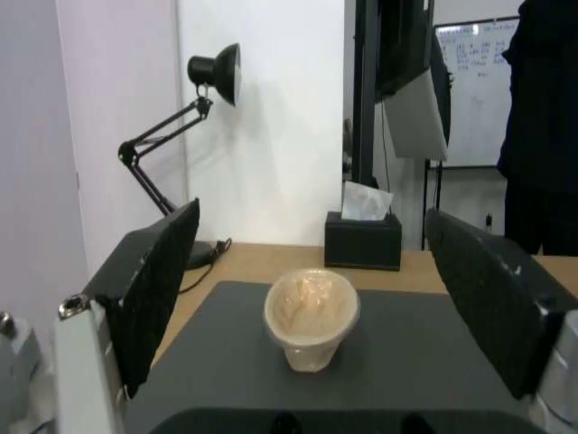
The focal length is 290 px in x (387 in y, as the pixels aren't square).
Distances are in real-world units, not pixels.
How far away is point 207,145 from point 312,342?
0.730 meters

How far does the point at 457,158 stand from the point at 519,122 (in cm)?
157.6

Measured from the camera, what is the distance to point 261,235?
3.290ft

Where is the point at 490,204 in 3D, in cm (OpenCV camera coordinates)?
(193.7, -9.3, 278.0)

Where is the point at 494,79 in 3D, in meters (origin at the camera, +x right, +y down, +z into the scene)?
(1.836, -0.913, 2.579)

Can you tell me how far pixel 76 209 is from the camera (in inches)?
41.43

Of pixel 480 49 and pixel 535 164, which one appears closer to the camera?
pixel 535 164

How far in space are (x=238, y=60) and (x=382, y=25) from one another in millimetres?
460

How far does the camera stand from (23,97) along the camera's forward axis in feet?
2.828

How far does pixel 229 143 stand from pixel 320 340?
69.3cm

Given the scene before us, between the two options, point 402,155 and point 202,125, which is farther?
point 402,155

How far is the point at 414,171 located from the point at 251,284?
2734 millimetres

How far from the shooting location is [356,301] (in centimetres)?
48.5

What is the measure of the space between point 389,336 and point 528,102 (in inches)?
48.74

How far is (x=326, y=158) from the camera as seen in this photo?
930 mm

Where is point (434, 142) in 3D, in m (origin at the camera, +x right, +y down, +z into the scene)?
(0.931, -0.354, 1.853)

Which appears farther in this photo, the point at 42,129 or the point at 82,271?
the point at 82,271

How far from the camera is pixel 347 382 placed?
0.432m

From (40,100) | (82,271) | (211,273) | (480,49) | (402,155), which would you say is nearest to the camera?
(211,273)

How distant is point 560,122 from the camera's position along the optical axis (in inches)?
44.75

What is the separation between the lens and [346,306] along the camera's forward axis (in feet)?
1.637

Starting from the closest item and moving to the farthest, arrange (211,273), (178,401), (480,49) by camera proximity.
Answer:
(178,401), (211,273), (480,49)

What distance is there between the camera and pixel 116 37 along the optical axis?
3.122 feet
